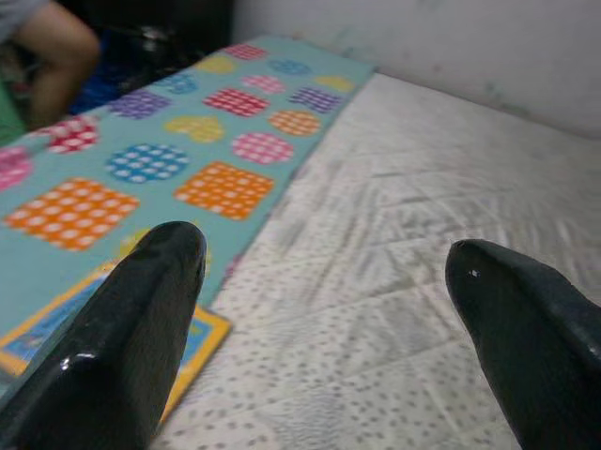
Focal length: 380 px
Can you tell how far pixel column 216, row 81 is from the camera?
39.1 inches
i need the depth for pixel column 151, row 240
3.4 inches
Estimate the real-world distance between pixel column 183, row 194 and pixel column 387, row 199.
14.8 inches
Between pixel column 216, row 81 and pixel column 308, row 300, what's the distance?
28.1 inches
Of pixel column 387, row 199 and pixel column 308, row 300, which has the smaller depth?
pixel column 308, row 300
